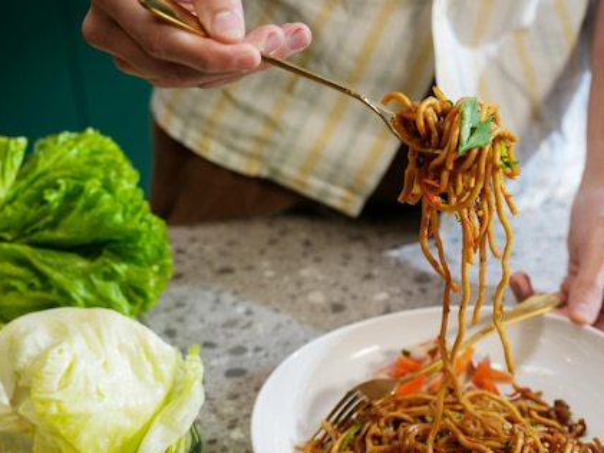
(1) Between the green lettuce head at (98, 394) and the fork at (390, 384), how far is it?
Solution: Best guess: 17.3 centimetres.
